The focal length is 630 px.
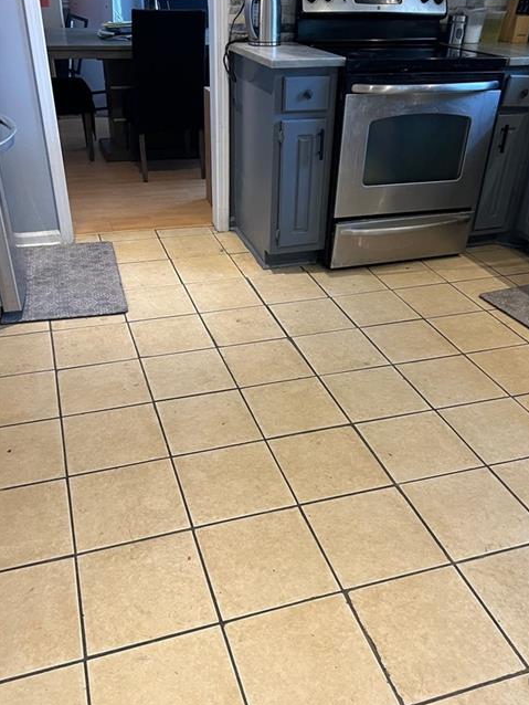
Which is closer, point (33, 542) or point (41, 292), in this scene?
point (33, 542)

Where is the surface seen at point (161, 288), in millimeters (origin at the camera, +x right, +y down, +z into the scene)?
(-444, -274, 2736)

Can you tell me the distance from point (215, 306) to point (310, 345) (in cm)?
48

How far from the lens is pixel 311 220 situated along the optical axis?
2.80 m

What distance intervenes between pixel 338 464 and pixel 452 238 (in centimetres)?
169

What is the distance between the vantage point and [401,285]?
9.30 feet

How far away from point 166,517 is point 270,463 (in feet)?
1.11

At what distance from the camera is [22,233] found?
3.07 meters

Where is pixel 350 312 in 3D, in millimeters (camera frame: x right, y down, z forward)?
(353, -165, 2589)

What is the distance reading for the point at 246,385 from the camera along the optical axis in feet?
6.91

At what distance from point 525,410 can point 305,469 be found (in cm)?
79

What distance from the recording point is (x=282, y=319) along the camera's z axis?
252 centimetres

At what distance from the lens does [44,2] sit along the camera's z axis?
18.8 feet

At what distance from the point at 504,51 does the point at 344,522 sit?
240 cm

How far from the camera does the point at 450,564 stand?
4.81 feet

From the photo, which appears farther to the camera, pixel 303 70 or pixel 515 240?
pixel 515 240

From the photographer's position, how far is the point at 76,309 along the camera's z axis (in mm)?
2534

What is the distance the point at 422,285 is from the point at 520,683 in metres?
1.89

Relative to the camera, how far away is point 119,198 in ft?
12.6

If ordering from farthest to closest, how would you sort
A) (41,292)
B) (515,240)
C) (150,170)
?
1. (150,170)
2. (515,240)
3. (41,292)

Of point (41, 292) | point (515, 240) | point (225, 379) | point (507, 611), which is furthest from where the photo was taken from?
point (515, 240)

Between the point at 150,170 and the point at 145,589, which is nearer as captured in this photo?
the point at 145,589

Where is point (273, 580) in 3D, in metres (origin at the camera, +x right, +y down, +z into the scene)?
(0.02, 0.52, 1.41)
